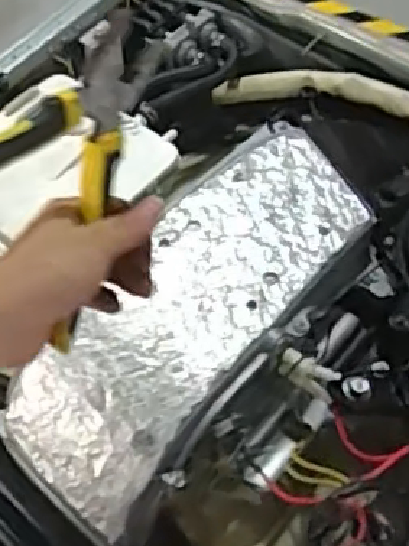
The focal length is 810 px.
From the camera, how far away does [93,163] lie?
440 millimetres

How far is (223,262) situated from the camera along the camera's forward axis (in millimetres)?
595

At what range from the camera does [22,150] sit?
1.339 ft

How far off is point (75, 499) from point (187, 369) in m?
0.12

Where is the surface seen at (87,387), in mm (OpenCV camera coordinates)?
(-79, 75, 555)

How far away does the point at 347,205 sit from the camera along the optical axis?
0.63 metres

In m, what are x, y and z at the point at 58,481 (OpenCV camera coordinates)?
(-0.102, 0.142, 0.582)

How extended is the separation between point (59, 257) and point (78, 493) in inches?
8.81

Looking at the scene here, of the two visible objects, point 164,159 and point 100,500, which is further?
point 164,159

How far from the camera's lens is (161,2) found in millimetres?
771

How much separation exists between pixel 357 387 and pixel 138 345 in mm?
163

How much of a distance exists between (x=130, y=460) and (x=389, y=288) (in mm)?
235

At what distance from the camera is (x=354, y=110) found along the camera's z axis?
0.72 meters

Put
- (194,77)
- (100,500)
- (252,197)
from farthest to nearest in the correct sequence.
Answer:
(194,77)
(252,197)
(100,500)

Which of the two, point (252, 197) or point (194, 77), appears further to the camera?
point (194, 77)

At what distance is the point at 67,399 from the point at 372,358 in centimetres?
22.9

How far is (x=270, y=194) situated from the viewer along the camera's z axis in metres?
0.63

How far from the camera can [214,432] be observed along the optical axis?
560 millimetres

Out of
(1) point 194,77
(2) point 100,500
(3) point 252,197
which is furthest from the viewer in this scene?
(1) point 194,77

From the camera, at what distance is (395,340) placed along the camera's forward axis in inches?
25.02

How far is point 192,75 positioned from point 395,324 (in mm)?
287

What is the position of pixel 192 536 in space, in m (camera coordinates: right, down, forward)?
(-0.010, 0.192, 0.638)
